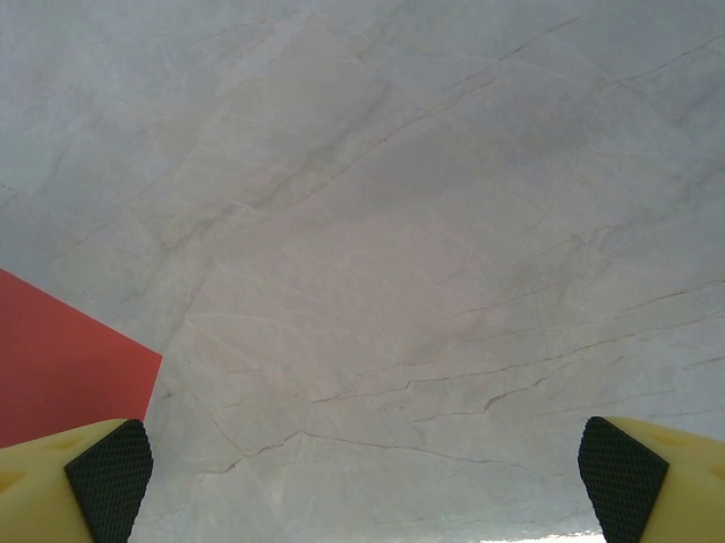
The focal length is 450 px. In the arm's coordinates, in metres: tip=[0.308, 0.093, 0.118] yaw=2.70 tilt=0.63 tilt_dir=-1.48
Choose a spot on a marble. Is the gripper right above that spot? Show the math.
Marble: pixel (409, 234)
Where the gripper would land: (449, 369)
Offset right in the picture ≈ -0.016 m
Offset up in the picture ≈ 0.060 m
Picture right, in the arm's axes = (cos(yaw), sin(yaw)) = (cos(2.70), sin(2.70)) = (-0.904, 0.427)
Picture up, in the arm's axes = (-sin(yaw), cos(yaw)) = (-0.427, -0.904)
Move = offset right × picture right + offset up × picture up = -0.016 × (-0.904, 0.427) + 0.060 × (-0.427, -0.904) = (-0.011, -0.061) m
New position = tip + move = (0.308, 0.093) + (-0.011, -0.061) = (0.297, 0.032) m
Length of the move = √((-0.011)² + (-0.061)²) = 0.062 m
Lined up (within 0.02 m)? 0.062 ≥ 0.02, so no
